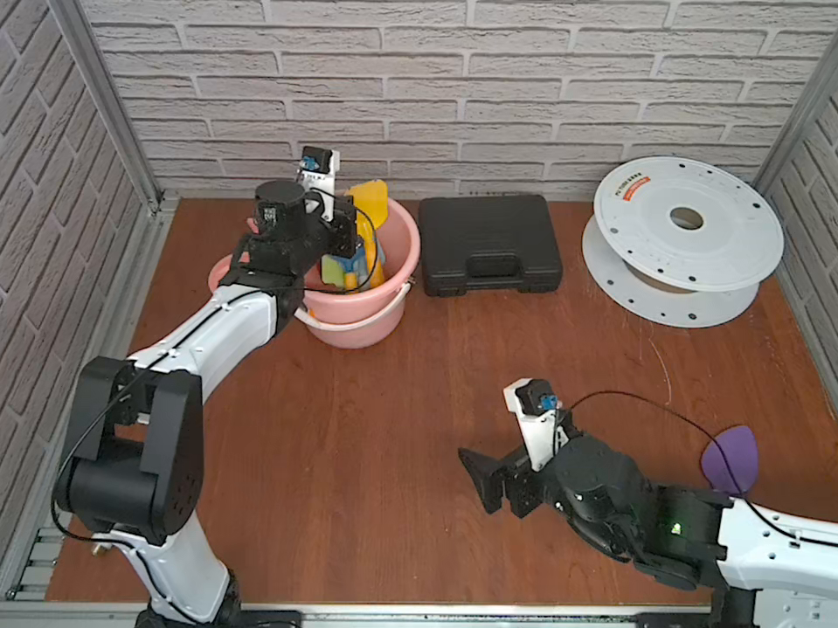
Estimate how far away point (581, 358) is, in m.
1.012
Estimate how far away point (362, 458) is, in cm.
91.3
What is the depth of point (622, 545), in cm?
61.6
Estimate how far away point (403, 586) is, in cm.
80.0
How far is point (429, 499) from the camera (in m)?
0.870
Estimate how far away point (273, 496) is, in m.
0.873
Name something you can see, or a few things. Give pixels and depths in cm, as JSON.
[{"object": "white empty filament spool", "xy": [686, 243], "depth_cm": 103.8}, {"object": "black plastic tool case", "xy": [497, 240], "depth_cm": 110.2}]
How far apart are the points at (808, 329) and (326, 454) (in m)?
0.850
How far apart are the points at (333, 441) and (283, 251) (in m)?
0.343
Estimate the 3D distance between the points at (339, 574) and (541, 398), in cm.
37.9
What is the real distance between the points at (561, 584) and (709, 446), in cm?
29.4
